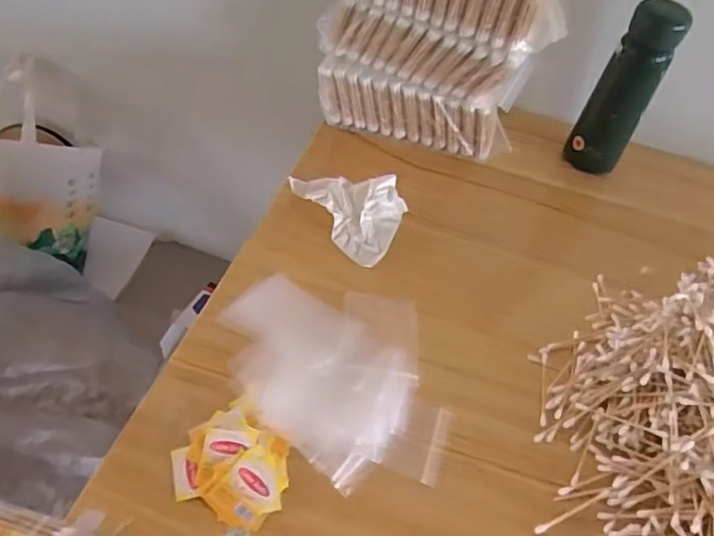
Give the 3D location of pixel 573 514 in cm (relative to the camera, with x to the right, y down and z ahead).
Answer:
(17.2, 19.6, 48.0)

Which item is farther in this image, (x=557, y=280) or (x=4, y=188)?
(x=4, y=188)

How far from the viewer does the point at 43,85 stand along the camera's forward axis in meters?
1.30

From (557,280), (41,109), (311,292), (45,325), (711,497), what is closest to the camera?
(711,497)

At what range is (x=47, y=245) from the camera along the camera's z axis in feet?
4.73

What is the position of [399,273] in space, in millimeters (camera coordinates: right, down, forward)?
(45, 6, 630)

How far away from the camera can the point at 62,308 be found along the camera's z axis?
117.2 cm

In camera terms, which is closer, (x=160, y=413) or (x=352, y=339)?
(x=160, y=413)

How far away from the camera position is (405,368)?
0.54 metres

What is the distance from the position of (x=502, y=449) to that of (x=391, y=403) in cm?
10.2

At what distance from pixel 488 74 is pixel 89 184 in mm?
1108

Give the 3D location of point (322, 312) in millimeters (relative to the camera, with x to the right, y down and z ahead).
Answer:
(-33, 42, 572)

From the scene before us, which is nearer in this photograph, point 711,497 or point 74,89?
point 711,497

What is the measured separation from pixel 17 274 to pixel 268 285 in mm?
816

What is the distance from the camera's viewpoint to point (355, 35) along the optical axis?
0.72m

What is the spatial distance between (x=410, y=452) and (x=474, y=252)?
0.826ft

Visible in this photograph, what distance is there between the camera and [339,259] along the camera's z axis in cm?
63.5

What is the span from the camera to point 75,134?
142.2 cm

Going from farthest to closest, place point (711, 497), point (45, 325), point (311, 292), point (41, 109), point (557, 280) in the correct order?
point (41, 109) > point (45, 325) > point (557, 280) > point (311, 292) > point (711, 497)

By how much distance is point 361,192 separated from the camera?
0.67 meters

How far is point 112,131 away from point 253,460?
122.5 centimetres

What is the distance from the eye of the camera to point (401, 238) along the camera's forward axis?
26.23 inches

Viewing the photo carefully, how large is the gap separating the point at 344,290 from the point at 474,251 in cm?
16.1
